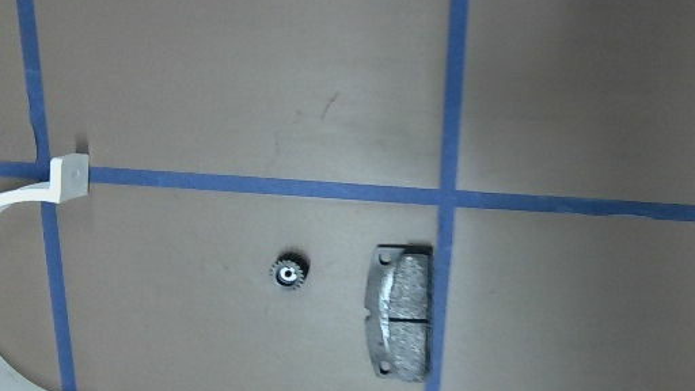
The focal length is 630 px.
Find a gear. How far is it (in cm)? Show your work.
Pixel: (291, 268)
Opposite edges: (273, 265), (305, 276)
Apparent size = sqrt((305 - 273)^2 + (276 - 265)^2) = 34 px
Physical size: about 2.0 cm
Distance = focal length * physical size / apparent size = 630 * 2.0 / 34 = 37.1 cm
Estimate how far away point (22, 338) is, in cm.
41.0
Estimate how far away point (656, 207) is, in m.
0.365
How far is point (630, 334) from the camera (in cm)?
38.8
